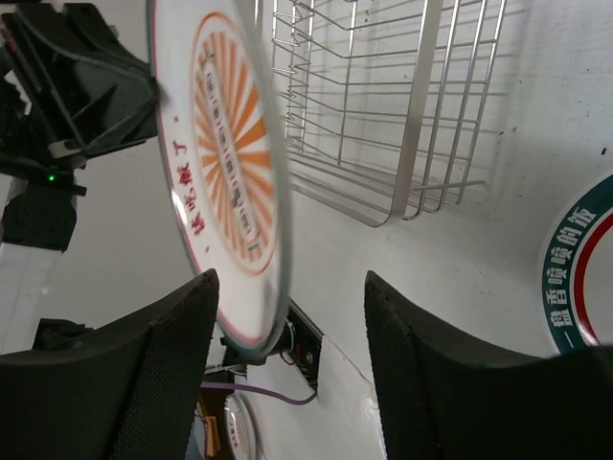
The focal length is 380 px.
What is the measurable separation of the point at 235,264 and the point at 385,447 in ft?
0.349

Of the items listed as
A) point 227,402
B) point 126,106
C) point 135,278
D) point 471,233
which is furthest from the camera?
point 227,402

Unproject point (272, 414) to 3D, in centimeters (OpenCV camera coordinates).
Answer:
(-7.9, 41.4, 86.6)

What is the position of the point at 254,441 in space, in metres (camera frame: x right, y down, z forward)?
(-0.136, 0.533, 0.966)

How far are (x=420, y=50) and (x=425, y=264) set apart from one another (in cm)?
22.8

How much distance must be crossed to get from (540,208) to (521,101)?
0.280ft

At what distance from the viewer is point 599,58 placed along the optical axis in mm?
243

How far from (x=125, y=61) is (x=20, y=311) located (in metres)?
0.322

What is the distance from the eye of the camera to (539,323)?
0.958 feet

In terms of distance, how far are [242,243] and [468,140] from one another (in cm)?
25.8

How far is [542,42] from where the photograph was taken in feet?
0.896

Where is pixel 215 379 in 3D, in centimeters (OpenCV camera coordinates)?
(-25.9, 40.7, 105.5)

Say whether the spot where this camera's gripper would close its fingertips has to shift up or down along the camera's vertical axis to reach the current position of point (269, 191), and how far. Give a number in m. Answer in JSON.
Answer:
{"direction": "up", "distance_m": 0.032}

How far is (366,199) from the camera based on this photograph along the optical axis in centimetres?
48.0

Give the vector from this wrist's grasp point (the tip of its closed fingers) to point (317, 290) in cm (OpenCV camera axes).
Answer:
(2.4, 7.4, 46.8)

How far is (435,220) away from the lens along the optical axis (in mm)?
380

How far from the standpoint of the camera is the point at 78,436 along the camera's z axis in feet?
0.197

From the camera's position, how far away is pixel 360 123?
47.6 cm

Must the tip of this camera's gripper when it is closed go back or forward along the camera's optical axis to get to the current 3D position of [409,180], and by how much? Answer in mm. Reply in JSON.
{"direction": "forward", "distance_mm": 110}

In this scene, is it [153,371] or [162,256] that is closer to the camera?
[153,371]

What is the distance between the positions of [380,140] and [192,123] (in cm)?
29.1

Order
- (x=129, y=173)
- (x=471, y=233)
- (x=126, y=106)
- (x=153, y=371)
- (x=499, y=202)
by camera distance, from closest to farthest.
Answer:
(x=153, y=371), (x=126, y=106), (x=499, y=202), (x=471, y=233), (x=129, y=173)

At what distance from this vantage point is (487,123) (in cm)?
31.8

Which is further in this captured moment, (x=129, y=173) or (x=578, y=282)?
(x=129, y=173)

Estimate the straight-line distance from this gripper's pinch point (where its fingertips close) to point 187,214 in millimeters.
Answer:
114

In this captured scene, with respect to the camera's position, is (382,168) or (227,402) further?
(227,402)

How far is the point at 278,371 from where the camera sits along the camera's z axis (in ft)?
2.616
